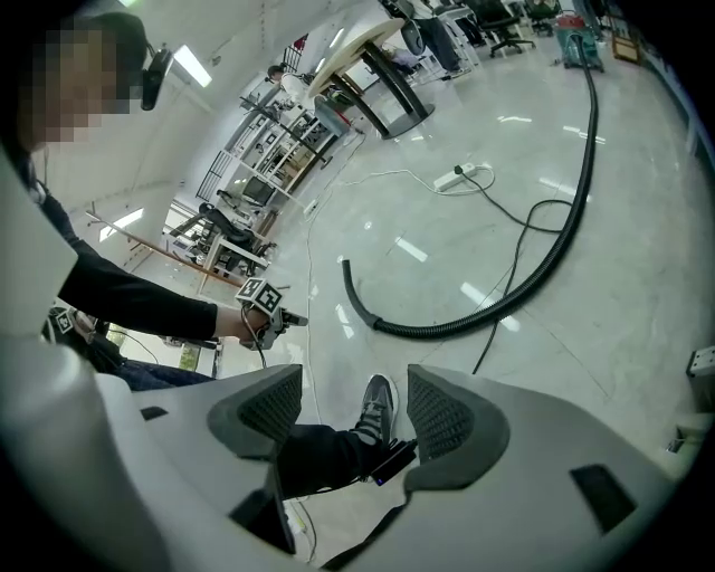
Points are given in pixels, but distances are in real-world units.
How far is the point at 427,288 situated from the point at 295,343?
0.766 meters

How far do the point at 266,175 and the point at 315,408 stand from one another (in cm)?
427.0

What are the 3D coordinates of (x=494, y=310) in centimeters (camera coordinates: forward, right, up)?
(33.1, 33.8, -6.4)

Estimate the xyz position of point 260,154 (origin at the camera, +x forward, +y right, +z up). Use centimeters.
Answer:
(292.9, -201.6, 283.8)

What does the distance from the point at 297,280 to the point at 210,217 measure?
172.5 centimetres

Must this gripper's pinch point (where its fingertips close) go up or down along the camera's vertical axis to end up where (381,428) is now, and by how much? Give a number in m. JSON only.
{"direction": "down", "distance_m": 0.314}

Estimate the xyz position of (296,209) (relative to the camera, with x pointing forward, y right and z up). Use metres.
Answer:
(2.351, -0.835, 1.107)

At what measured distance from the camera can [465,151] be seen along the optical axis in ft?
1.914

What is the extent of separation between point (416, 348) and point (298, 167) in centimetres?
417.7

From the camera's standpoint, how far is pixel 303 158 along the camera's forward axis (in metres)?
3.127

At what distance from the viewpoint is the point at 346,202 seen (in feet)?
3.889

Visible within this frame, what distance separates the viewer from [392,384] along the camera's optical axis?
443 millimetres

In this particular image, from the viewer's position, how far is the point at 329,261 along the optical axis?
0.999m

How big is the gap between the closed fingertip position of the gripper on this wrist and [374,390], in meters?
0.434

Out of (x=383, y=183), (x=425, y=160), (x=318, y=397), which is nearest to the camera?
(x=318, y=397)

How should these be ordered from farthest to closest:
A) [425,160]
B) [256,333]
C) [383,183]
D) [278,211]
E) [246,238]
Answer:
[278,211], [246,238], [383,183], [425,160], [256,333]

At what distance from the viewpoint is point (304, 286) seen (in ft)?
3.629

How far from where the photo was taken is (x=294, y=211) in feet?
7.852

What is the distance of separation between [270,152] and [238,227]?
2.256m

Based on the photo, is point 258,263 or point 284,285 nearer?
point 284,285

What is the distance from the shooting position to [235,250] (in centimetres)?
188.2

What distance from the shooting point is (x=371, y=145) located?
55.86 inches

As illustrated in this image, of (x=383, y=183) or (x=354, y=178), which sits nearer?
(x=383, y=183)

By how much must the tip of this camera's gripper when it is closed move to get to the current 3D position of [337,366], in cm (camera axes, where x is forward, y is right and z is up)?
(52.0, -5.0, -27.8)

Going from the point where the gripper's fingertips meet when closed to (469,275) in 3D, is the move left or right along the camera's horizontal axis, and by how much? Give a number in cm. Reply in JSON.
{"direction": "right", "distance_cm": 33.9}

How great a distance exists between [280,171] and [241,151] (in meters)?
1.002

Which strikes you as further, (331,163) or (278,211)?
(278,211)
